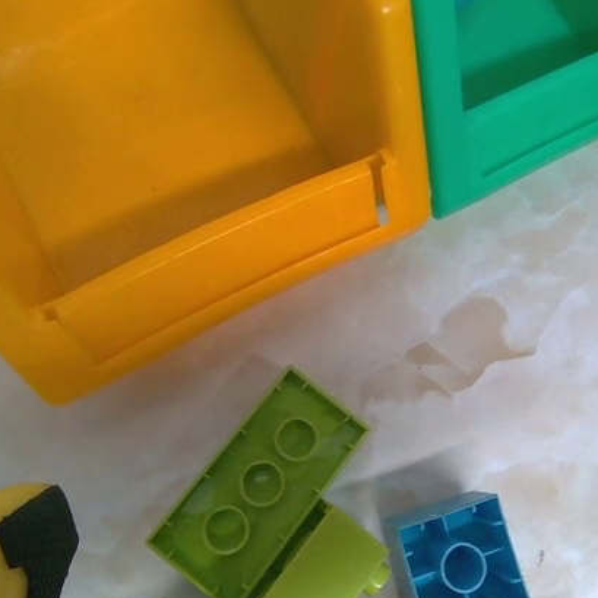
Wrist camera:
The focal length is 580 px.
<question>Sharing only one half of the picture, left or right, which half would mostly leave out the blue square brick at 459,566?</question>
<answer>Left.</answer>
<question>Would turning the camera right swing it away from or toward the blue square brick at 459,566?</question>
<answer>Toward.</answer>
